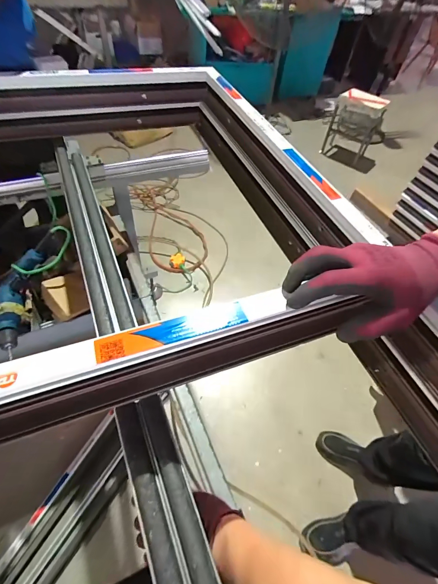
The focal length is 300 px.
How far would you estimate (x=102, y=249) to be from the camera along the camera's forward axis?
54.8cm

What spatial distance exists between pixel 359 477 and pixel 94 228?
1198mm

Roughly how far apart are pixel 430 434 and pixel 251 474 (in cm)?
85.1

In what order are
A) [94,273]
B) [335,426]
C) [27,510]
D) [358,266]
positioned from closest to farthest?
[358,266]
[94,273]
[27,510]
[335,426]

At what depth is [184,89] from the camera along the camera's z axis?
795 mm

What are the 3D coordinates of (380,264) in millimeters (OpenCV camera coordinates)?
(168, -29, 308)

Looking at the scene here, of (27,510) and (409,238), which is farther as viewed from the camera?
(409,238)

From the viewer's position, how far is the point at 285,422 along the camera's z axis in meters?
1.221

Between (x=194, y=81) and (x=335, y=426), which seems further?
(x=335, y=426)

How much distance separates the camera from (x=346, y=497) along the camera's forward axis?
3.421 feet

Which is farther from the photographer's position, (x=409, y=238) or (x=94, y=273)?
(x=409, y=238)

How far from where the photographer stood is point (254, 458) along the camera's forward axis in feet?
3.673

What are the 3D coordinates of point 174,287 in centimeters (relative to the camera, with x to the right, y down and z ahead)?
(-23.4, -2.4, 155.4)

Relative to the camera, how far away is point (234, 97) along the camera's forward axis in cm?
68.2

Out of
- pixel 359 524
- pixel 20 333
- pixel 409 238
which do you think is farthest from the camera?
pixel 409 238

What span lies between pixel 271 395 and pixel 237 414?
175 mm

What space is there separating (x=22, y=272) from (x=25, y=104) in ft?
1.329

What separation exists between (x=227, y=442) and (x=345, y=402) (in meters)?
0.537

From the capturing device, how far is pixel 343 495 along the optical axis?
1048 mm

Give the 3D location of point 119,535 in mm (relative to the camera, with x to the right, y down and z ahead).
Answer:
(-305, 751, 913)

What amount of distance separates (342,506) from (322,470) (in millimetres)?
121

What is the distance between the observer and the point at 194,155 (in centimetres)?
103.1

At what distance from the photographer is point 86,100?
750 millimetres
